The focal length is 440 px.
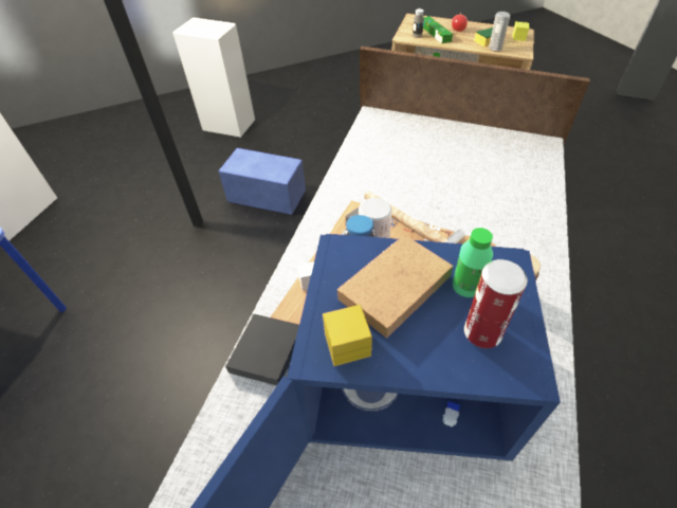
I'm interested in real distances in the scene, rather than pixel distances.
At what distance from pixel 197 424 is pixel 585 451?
1.334 m

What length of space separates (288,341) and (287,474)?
237mm

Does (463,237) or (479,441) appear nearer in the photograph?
(479,441)

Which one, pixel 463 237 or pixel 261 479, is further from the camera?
pixel 463 237

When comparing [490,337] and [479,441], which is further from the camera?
[479,441]

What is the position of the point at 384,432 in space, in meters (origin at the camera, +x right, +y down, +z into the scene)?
(0.080, 0.303, 0.748)

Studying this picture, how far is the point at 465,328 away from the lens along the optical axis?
1.980ft

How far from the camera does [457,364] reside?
583 mm

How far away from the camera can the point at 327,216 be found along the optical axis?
1.133 meters

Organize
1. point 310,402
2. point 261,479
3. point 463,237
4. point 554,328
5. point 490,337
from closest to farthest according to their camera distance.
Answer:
point 490,337 < point 261,479 < point 310,402 < point 554,328 < point 463,237

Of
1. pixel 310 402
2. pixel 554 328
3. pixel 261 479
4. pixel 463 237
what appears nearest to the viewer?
pixel 261 479

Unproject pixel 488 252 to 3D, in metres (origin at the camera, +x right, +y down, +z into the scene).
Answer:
(0.207, -0.003, 0.593)

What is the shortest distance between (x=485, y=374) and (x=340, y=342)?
0.653 feet

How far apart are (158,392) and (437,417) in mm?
1263

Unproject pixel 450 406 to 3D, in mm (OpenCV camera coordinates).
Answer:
(195, 266, 754)

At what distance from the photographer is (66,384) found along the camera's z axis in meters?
1.726

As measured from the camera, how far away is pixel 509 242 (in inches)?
41.28

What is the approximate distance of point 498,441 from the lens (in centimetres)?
72.5

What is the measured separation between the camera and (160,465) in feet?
4.968

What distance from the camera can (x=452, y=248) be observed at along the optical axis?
723 millimetres

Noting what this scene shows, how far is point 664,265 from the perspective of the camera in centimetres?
197.4

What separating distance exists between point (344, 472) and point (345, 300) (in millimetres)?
303

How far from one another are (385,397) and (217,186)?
76.14 inches
